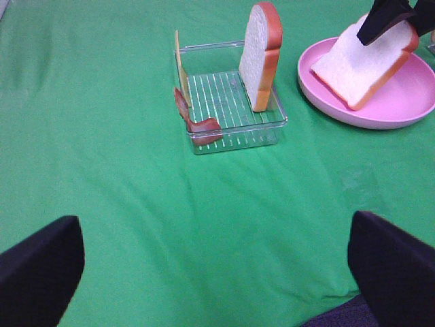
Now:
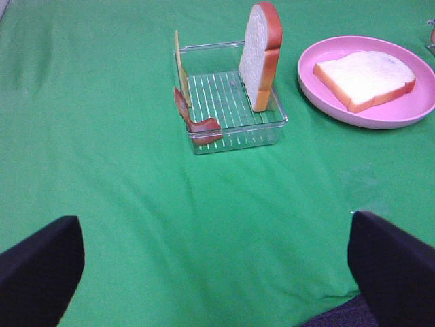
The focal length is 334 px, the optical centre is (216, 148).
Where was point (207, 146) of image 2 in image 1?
[207, 146]
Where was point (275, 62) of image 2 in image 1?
[275, 62]
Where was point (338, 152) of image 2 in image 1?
[337, 152]
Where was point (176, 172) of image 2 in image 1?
[176, 172]
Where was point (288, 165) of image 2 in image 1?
[288, 166]
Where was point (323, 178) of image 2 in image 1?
[322, 179]
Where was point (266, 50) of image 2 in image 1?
[266, 50]
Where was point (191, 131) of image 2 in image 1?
[191, 131]
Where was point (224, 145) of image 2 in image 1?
[224, 145]
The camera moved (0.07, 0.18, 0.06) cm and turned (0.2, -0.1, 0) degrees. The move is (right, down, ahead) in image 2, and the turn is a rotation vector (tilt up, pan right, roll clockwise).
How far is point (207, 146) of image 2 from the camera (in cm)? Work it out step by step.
In image 1: (207, 146)
Lens distortion: small
Without the rotation = (207, 146) rotated by (-0.2, 0.1, 0) degrees = (208, 147)
Disparity in x = 208 - 207 = 1 px, too small to triangulate
Estimated depth ≈ 46.5 cm
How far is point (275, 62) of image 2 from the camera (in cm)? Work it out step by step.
In image 1: (275, 62)
Lens distortion: small
Without the rotation = (275, 62) rotated by (-0.2, 0.1, 0) degrees = (276, 63)
Disparity in x = 276 - 275 = 1 px, too small to triangulate
Estimated depth ≈ 44.9 cm
